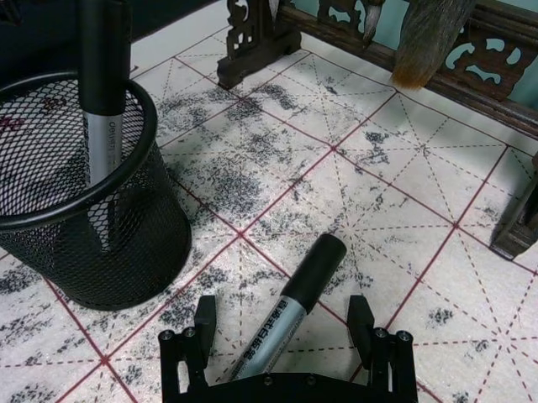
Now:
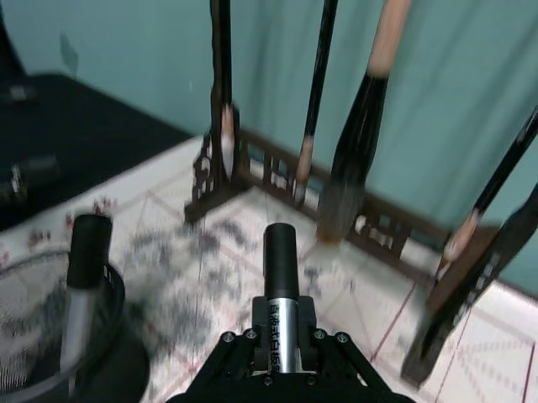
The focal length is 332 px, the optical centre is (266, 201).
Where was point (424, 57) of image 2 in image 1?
out of view
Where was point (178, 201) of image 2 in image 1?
[209, 64]
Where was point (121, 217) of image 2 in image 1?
[144, 80]
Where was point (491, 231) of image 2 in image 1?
out of view
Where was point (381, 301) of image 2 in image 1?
[462, 168]
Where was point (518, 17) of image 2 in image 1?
out of view
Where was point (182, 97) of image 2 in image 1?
out of view
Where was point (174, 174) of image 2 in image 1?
[202, 37]
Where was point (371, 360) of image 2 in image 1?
[453, 229]
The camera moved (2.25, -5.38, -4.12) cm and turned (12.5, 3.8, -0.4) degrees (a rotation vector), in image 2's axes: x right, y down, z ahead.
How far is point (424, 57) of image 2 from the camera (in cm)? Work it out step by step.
In image 1: out of view, so can't triangulate
Depth by eye ≈ 29.3 cm
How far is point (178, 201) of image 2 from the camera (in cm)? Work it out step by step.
In image 1: (209, 64)
Lens distortion: small
Without the rotation = (209, 64) rotated by (-12.5, -3.8, 0.4) degrees = (191, 141)
Shift in y = 141 - 201 = -60 px
Pixels from centre = 141 - 201 = -60 px
Depth = (focal length · move down - pixels from centre · move ahead) / shift = (332 · (-5.38) - (-60) · (-4.12)) / (-60) = (-1786.16 - 247.2) / (-60) = -2033.36 / (-60) = 33.9 cm
